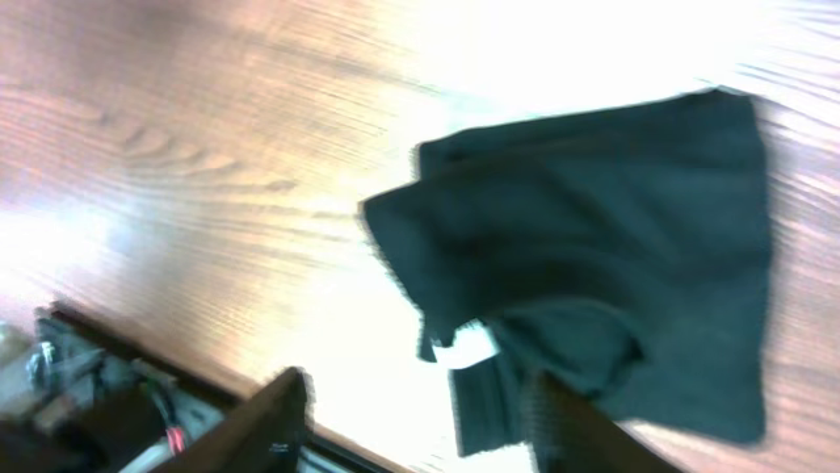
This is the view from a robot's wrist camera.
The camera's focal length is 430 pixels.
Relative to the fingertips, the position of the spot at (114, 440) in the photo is lower.
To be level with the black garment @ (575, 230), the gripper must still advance 15.3 cm.
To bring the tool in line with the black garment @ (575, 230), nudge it right.
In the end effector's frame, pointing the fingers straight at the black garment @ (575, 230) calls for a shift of 9.1 cm right and 2.8 cm down.
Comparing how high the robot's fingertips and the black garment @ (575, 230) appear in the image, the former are lower.
